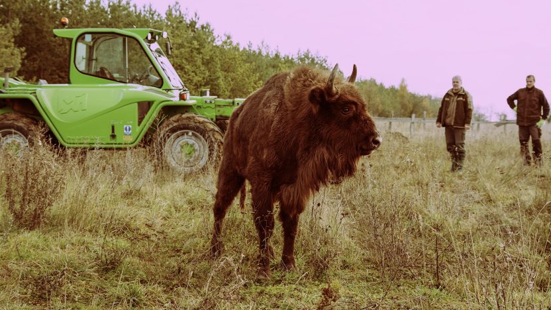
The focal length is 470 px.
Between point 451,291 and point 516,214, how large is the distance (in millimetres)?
2944

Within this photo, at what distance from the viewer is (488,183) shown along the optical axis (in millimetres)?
8157

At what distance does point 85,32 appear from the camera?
911cm

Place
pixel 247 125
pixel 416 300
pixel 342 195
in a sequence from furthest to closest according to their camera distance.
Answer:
pixel 342 195 → pixel 247 125 → pixel 416 300

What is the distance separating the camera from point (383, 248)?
442cm

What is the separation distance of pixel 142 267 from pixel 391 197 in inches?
115

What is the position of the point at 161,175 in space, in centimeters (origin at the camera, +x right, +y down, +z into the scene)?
(-195, 36, 810)

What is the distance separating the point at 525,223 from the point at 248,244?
3586 mm

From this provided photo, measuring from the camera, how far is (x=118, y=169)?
7.82 m

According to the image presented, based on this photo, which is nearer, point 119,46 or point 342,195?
point 342,195

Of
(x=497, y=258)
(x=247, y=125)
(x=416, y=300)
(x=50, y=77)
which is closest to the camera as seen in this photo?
(x=497, y=258)

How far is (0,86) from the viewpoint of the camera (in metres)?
9.12

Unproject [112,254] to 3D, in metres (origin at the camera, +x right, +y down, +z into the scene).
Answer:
(-1.54, 0.94, 4.46)

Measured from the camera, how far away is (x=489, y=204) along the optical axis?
24.0ft

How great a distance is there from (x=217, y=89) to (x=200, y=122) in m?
14.5

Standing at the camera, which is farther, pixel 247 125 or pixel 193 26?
pixel 193 26

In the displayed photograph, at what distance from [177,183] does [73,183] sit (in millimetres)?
1589

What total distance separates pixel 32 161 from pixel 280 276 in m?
3.16

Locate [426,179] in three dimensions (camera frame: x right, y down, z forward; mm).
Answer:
(2553, 419, 7914)

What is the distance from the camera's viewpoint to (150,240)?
514cm

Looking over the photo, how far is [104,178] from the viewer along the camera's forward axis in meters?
6.67

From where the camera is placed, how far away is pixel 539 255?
5160 millimetres

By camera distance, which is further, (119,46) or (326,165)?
(119,46)
